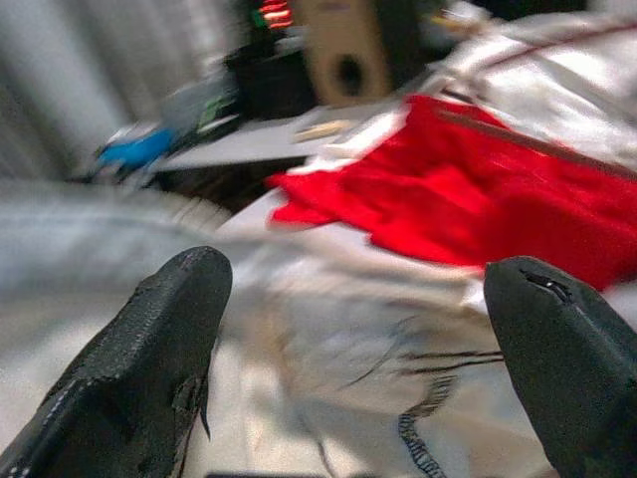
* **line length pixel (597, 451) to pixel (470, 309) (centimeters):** 5.8
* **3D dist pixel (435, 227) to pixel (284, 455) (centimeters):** 31.2
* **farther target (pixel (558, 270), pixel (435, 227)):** pixel (435, 227)
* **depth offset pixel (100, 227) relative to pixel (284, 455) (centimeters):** -2.6
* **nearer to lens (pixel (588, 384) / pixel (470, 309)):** pixel (588, 384)
